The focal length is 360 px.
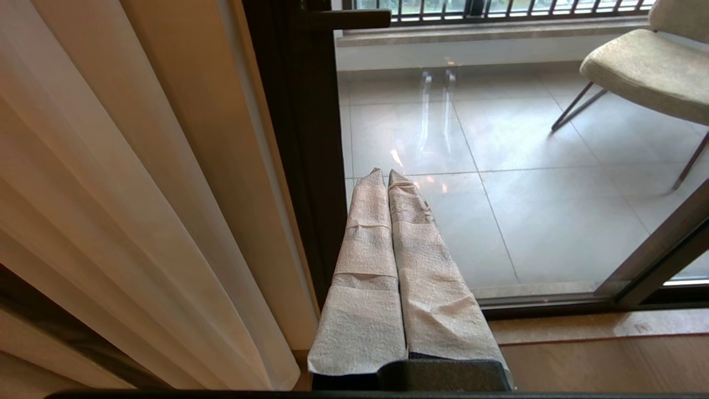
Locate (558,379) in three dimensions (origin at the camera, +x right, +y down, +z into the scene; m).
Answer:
(0.571, 0.464, 1.006)

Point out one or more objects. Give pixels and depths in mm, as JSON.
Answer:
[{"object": "curtains", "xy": [127, 183], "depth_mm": 379}]

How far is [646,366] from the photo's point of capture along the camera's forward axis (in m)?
1.022

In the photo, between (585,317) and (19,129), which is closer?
(19,129)

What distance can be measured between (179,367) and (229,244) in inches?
11.39

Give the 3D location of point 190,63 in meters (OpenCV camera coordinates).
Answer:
(-0.178, -0.163, 0.389)

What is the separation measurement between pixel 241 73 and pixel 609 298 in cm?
121.4

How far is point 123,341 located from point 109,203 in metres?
0.296

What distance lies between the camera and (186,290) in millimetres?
503

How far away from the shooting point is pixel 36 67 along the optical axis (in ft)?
0.925

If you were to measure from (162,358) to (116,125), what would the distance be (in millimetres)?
430

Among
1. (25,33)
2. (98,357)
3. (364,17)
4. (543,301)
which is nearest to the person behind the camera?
(25,33)

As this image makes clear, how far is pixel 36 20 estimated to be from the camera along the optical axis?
27.2 centimetres

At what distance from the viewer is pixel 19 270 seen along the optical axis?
17.13 inches

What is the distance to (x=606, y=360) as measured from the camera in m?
1.035

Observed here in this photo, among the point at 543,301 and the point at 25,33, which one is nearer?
the point at 25,33

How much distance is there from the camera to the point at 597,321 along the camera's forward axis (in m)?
1.109

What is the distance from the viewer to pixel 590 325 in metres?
1.102
